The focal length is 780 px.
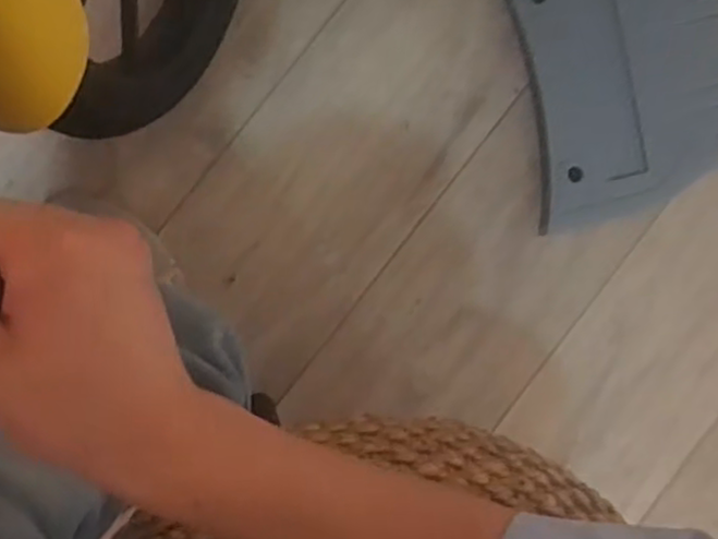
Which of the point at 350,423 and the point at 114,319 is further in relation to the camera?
the point at 350,423

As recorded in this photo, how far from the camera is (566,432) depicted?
85.8 cm

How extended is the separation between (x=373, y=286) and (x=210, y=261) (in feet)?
0.553

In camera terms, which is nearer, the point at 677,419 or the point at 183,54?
the point at 183,54

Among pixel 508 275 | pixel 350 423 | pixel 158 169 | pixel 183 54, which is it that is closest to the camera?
pixel 350 423

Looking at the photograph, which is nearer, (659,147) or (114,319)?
(114,319)

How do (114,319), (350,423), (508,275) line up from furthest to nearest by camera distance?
(508,275)
(350,423)
(114,319)

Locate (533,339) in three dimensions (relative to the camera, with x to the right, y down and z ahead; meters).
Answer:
(0.186, 0.075, 0.851)

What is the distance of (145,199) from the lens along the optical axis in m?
0.750

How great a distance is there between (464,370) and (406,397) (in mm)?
69

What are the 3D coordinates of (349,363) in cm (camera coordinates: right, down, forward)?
(-1.1, 9.7, 80.7)

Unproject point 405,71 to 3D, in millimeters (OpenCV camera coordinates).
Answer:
(47, -202, 799)

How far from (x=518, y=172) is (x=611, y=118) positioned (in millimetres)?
107

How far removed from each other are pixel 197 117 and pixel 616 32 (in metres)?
0.426

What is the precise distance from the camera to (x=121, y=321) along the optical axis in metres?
0.277

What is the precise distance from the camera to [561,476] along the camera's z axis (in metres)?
0.554

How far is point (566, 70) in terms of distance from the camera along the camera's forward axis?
80.5cm

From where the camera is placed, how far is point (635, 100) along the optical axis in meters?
0.807

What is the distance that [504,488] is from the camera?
0.514 meters

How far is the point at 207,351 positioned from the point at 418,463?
215 millimetres

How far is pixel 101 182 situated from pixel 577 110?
0.483 meters

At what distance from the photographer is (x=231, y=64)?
0.759m

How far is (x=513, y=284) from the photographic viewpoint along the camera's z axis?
2.752 feet
